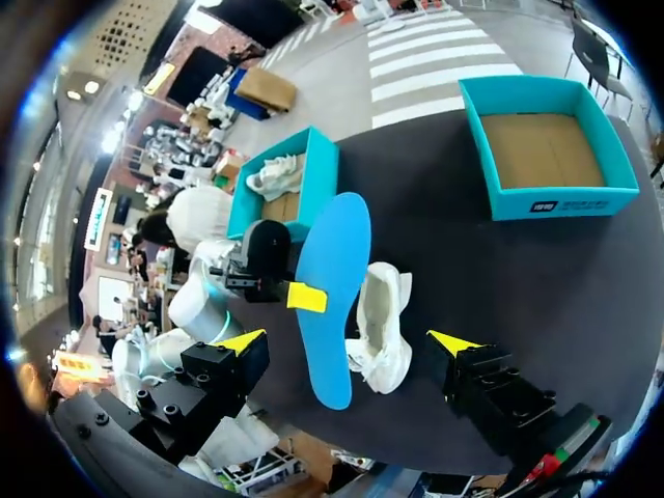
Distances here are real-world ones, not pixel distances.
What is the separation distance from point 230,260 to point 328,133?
194.5 centimetres

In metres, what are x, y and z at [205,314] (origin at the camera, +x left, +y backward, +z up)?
(0.252, -0.322, -0.106)

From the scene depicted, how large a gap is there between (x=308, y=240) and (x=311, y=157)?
14.56 inches

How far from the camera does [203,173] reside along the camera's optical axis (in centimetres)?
310.2

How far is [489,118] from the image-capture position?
1.297 ft

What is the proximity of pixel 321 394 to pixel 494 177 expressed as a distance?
1.356 feet

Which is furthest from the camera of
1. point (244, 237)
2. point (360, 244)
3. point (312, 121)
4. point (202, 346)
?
point (312, 121)

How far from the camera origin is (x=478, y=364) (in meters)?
0.06

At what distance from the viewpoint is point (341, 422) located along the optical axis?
48.6 cm

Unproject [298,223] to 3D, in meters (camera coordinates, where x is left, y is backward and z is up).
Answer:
(0.112, -0.492, 0.073)

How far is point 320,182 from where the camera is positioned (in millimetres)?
555

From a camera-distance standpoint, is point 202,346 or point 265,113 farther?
point 265,113

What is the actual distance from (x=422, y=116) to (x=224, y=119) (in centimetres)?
480.2

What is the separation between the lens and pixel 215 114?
10.842ft

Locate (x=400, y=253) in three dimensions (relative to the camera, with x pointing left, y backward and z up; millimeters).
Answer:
(-124, -492, 4)

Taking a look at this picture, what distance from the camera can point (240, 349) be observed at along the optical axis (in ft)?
0.25

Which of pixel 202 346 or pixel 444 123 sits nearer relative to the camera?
pixel 202 346

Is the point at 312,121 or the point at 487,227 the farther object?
the point at 312,121

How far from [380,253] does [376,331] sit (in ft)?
0.63

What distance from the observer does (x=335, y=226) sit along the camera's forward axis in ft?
0.76

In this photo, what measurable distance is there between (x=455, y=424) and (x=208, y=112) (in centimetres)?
568.0

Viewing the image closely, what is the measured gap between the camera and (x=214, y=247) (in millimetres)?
337

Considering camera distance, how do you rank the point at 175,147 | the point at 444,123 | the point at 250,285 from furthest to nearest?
the point at 175,147 → the point at 444,123 → the point at 250,285
